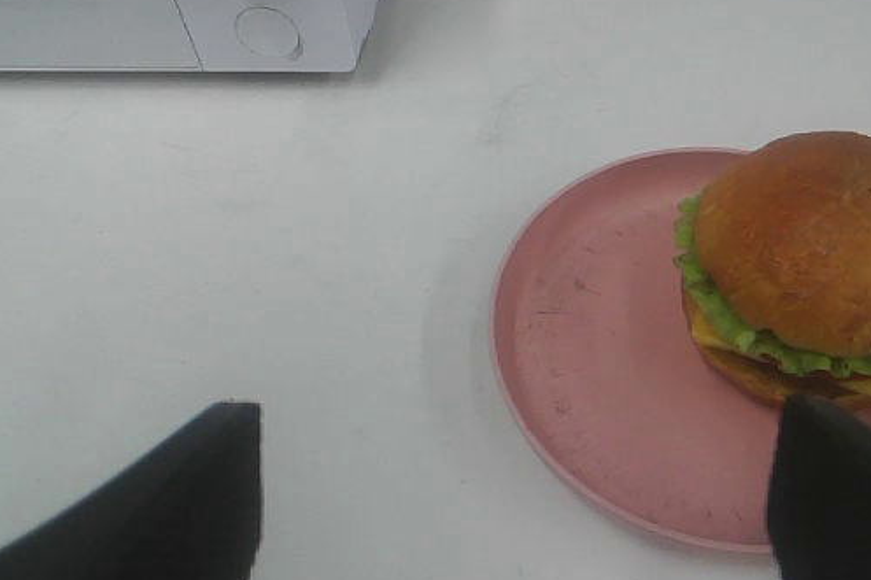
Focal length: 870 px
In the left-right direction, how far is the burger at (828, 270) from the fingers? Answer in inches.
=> right by 4.7 in
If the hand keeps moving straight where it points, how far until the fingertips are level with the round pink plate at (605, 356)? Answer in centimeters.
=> 25.3 cm
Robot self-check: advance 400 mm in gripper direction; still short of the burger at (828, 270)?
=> no
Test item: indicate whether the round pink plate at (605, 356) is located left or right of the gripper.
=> right
